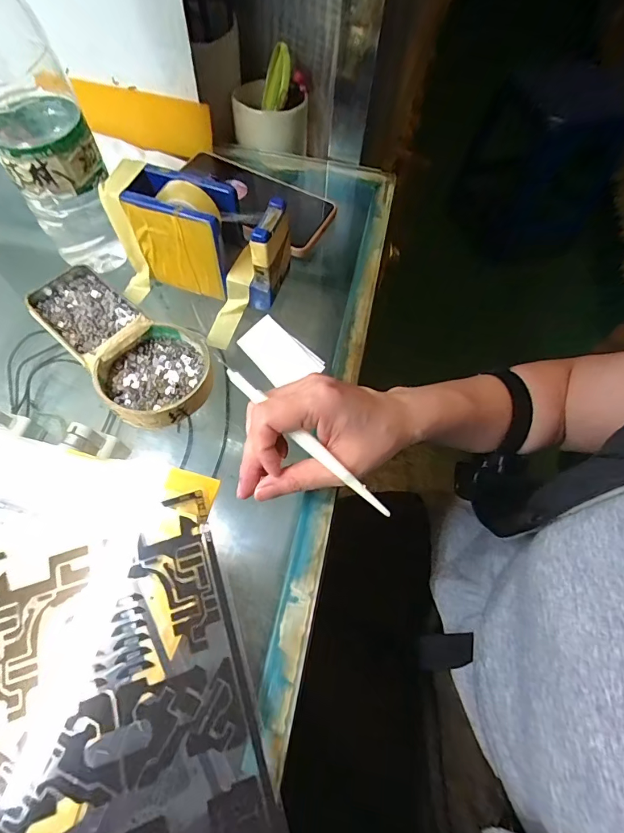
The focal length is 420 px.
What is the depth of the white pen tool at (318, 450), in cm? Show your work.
Opposite edges: (225, 369), (389, 516)
Physical size parallel to the image plane ~ 14.0 cm
Apparent size = sqrt((389 - 225)**2 + (516 - 369)**2) = 220 px
Distance = focal length * physical size / apparent size = 420 * 14.0 / 220 = 26.7 cm
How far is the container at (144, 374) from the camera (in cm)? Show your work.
Opposite edges: (112, 412), (201, 337)
Physical size parallel to the image plane ~ 8.9 cm
Apparent size = sqrt((201 - 112)**2 + (412 - 337)**2) = 116 px
Distance = focal length * physical size / apparent size = 420 * 8.9 / 116 = 32.2 cm
